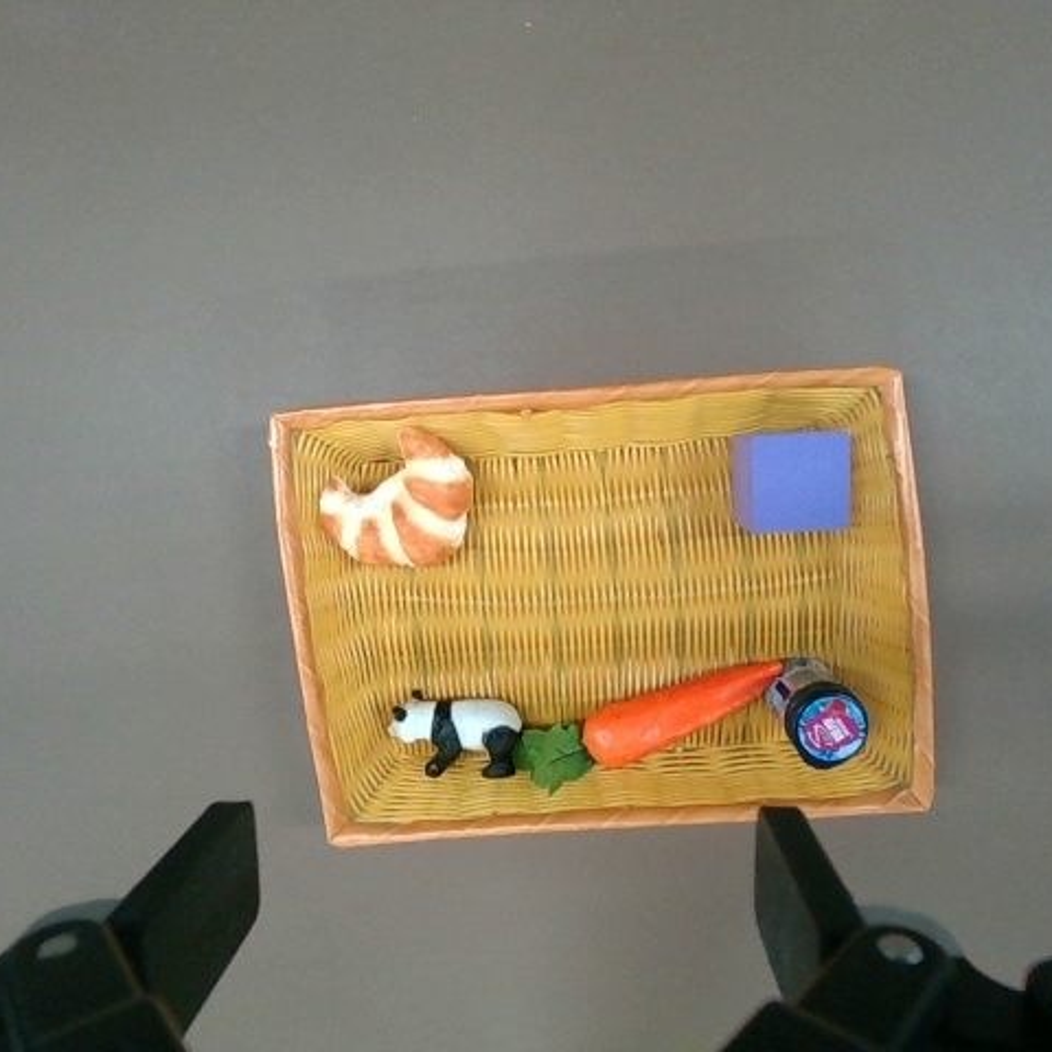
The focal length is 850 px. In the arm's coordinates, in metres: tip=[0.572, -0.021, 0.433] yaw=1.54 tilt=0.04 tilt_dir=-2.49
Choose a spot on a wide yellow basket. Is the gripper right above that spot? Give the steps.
Wide yellow basket: at (603, 581)
Spot straight below the gripper: (563, 591)
Error right in the image ≈ 0.028 m
Error up in the image ≈ 0.006 m
Image right, in the arm's axes = (cos(yaw), sin(yaw)) = (cos(1.54), sin(1.54)) = (0.031, 1.000)
Image up, in the arm's axes = (-sin(yaw), cos(yaw)) = (-1.000, 0.031)
Move = error right · image right + error up · image up = 0.028 · (0.031, 1.000) + 0.006 · (-1.000, 0.031) = (-0.005, 0.028) m
Target = tip + move = (0.572, -0.021) + (-0.005, 0.028) = (0.567, 0.007) m
Distance to move = √((-0.005)² + 0.028²) = 0.028 m
Lined up (within 0.02 m)? 0.028 ≥ 0.02, so no
